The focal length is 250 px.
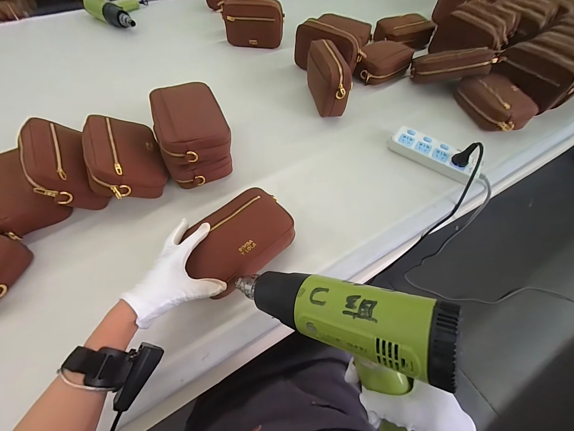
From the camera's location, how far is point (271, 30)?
79.2 cm

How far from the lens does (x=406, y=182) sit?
1.775ft

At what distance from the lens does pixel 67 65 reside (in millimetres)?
768

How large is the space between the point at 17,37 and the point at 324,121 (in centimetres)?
110.3

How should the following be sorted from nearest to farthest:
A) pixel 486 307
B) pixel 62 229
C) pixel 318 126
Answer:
pixel 62 229, pixel 318 126, pixel 486 307

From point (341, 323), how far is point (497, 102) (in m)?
0.694

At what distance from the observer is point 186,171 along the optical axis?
49.4cm

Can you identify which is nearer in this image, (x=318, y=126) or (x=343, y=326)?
(x=343, y=326)

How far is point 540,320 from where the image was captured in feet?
3.689

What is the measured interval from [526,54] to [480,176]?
1.199ft

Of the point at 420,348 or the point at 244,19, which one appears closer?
the point at 420,348

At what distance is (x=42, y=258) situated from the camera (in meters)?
0.456

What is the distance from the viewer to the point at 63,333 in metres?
0.451

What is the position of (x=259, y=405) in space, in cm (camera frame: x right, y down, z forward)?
(-4.9, 33.6, 44.0)

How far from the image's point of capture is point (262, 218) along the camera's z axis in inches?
16.97

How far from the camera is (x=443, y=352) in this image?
0.621ft

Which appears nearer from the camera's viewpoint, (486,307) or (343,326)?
(343,326)

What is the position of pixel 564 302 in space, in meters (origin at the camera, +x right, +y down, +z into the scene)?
(1.326, 0.414, 1.185)

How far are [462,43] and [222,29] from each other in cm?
76.5

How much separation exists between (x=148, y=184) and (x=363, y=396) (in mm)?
485

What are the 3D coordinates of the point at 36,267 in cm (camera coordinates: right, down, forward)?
(-45.2, 9.4, 45.0)

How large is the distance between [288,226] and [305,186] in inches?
6.41

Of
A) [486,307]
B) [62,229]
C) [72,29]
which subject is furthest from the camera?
[486,307]
